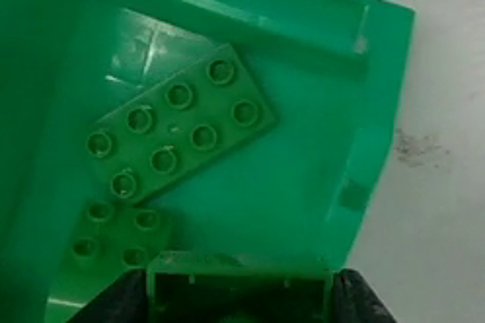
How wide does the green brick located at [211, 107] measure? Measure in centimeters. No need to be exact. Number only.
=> 3
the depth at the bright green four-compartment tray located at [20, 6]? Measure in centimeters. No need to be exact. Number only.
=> 21
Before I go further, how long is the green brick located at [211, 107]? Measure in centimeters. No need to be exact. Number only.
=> 6
